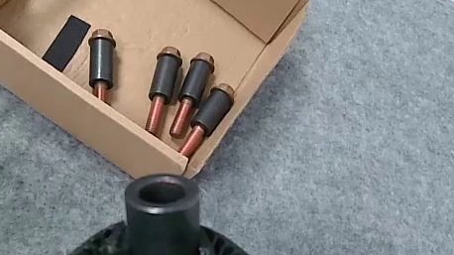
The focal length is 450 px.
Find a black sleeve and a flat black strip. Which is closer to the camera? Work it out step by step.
Black sleeve: at (164, 246), depth: about 12.0 cm
Flat black strip: at (66, 43), depth: about 34.4 cm
Compare the depths: 12.0 < 34.4
Answer: black sleeve
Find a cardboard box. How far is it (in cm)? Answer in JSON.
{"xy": [80, 117], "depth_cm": 28.9}
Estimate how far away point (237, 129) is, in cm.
37.0
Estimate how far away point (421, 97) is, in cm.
43.5
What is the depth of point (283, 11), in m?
0.361
